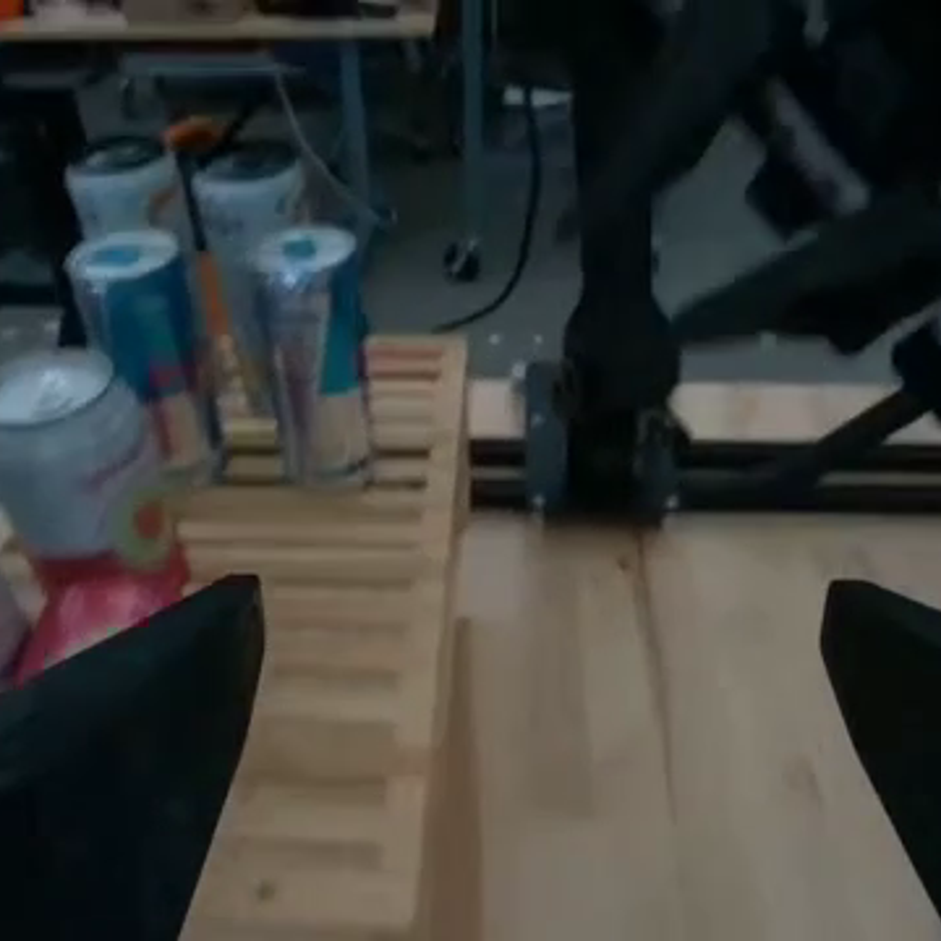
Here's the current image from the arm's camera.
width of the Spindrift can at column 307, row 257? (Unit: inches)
Approximately 1.9in

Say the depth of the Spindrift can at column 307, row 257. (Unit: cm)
Approximately 40.1cm

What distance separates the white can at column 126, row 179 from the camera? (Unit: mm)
Approximately 443mm

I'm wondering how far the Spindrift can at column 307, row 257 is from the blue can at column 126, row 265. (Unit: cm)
Approximately 8.6cm

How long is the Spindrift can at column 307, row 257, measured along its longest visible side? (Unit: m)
Approximately 0.136m

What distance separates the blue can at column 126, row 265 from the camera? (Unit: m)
Approximately 0.400m

